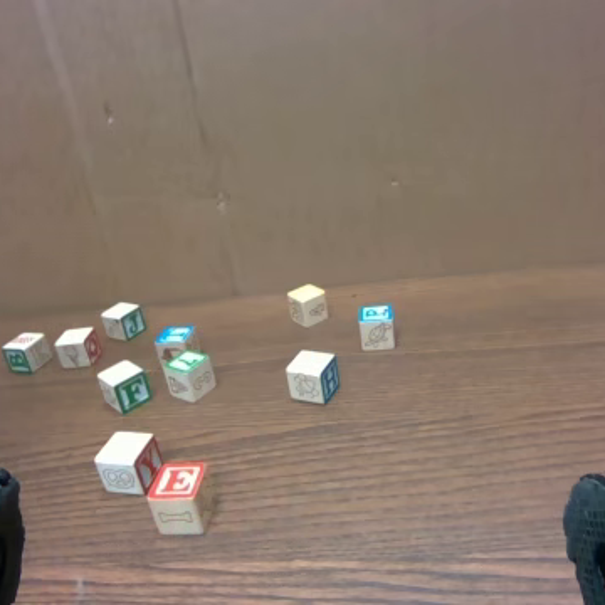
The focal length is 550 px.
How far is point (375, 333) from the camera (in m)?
0.49
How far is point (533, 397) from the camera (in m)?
0.40
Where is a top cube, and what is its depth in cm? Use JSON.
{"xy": [308, 311], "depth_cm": 54.7}
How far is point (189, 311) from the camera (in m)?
0.63
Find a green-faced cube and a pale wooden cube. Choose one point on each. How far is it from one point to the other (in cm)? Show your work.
Green-faced cube: at (121, 378), depth: about 45.6 cm
Pale wooden cube: at (130, 456), depth: about 36.3 cm
Gap across the image: about 5.3 cm
Depth gap = 45.6 - 36.3 = 9.3 cm
Distance = sqrt(gap across the image^2 + depth gap^2) = sqrt(5.3^2 + 9.3^2) = 10.7 cm
